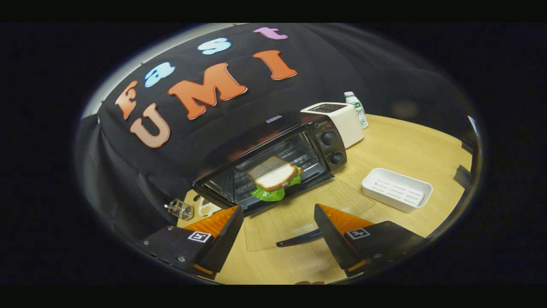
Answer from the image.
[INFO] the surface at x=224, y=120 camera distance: 72.0 centimetres
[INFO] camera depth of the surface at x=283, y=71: 64.8 centimetres
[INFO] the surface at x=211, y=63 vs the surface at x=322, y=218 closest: The surface at x=322, y=218
